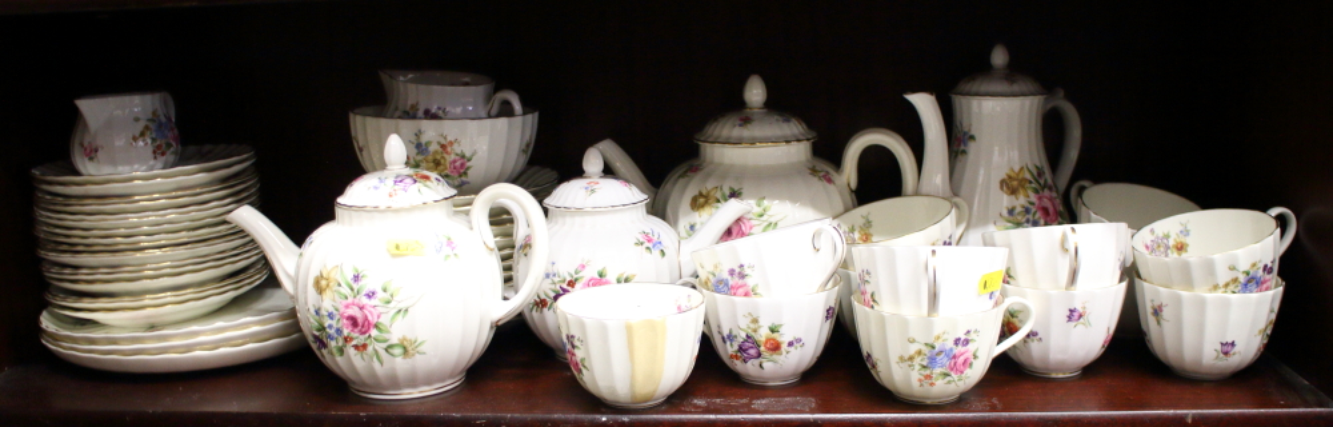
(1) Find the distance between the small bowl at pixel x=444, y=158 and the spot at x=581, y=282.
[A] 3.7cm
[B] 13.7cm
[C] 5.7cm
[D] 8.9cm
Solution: [B] 13.7cm
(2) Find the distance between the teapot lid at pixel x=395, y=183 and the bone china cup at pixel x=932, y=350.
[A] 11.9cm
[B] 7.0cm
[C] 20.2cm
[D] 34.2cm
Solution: [D] 34.2cm
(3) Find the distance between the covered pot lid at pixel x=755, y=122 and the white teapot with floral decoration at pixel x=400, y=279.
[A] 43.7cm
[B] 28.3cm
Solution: [B] 28.3cm
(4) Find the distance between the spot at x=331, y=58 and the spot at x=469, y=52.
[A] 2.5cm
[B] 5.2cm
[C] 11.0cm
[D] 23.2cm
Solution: [C] 11.0cm
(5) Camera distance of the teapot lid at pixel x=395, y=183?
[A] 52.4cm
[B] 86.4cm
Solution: [B] 86.4cm
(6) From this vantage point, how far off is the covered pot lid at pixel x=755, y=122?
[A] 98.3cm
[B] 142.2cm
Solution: [A] 98.3cm
